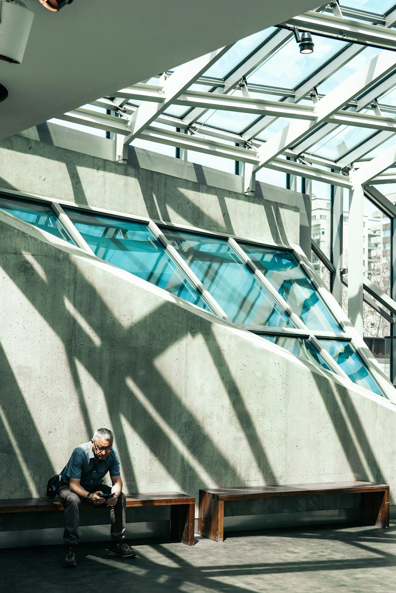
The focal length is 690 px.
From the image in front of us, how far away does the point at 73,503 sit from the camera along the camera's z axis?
6486 millimetres

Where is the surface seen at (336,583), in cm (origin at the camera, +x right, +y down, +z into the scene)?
(122, 253, 612)

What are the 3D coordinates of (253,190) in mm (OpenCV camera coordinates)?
(976, -1874, 12198)

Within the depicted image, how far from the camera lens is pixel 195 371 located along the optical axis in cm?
817

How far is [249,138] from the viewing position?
1231 centimetres

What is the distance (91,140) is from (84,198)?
1349 millimetres

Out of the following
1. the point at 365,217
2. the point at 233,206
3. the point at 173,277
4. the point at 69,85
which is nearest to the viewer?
the point at 69,85

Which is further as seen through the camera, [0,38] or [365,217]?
[365,217]

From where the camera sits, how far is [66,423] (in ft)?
24.1

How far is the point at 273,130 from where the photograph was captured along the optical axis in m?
12.4

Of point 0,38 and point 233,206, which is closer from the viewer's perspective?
point 0,38

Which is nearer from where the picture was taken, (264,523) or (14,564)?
(14,564)

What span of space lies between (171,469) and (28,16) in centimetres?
574

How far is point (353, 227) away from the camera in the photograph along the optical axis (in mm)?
13049

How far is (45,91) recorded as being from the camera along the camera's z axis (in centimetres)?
445

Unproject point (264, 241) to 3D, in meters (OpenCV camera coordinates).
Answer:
(1.10, -0.92, 11.59)

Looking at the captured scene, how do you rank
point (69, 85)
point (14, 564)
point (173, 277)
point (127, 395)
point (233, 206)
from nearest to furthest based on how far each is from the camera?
point (69, 85)
point (14, 564)
point (127, 395)
point (173, 277)
point (233, 206)

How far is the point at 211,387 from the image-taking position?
8252 millimetres

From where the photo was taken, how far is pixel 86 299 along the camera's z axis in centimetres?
760

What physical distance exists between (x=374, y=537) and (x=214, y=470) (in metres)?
2.03

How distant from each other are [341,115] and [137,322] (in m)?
5.27

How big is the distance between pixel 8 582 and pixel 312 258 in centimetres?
995

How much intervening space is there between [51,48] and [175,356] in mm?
4738
